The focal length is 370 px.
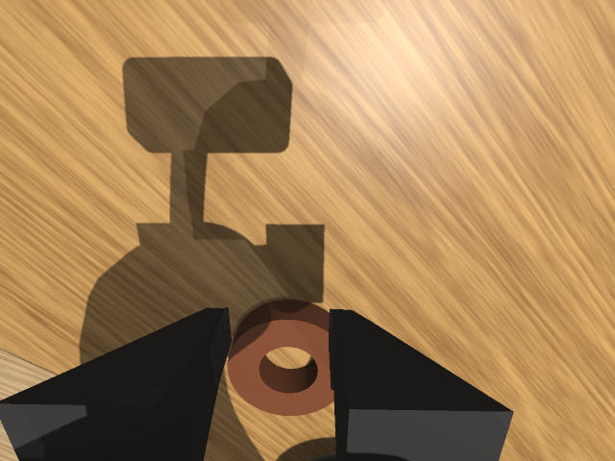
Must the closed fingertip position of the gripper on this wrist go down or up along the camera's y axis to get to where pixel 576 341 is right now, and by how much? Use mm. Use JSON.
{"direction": "down", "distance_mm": 34}

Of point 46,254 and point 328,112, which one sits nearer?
point 328,112

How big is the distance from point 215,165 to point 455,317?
0.505 ft

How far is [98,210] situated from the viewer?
0.19 metres

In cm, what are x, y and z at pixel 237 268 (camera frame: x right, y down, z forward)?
(-3.7, 2.0, 19.9)

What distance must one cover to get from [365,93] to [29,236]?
7.32 inches

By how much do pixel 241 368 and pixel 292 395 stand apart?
0.108 ft

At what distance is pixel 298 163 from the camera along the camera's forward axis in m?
0.18

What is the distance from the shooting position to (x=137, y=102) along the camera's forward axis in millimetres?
168

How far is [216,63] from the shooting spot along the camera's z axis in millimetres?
162

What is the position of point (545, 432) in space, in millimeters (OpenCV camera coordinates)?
(154, 131, 240)

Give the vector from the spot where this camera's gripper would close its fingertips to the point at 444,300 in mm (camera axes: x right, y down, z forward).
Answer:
(84, 9, 89)

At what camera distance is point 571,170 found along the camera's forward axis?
0.18 metres

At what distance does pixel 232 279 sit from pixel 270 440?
4.86 inches

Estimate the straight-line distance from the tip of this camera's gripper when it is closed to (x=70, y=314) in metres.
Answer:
0.16

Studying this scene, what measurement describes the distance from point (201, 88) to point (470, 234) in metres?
0.15

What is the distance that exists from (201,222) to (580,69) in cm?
18.7

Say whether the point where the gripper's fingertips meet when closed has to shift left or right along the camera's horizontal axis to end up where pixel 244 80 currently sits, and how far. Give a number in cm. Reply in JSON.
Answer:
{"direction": "left", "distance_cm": 1.9}

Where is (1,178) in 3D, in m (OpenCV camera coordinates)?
(-0.151, -0.026, 0.183)

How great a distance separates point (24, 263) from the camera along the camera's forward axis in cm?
20.1

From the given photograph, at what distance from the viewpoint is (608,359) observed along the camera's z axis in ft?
0.71

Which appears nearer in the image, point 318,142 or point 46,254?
point 318,142

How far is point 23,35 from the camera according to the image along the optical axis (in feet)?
0.52

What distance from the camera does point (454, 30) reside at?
155 mm

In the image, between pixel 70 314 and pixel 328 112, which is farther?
pixel 70 314
